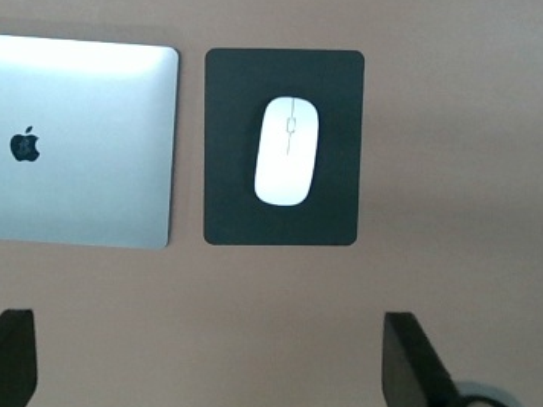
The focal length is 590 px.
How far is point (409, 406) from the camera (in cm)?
12.8
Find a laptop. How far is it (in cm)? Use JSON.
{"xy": [29, 139], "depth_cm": 60.1}
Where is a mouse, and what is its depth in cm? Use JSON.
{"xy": [290, 124], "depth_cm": 59.4}
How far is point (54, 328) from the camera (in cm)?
63.6
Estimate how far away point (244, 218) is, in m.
0.63
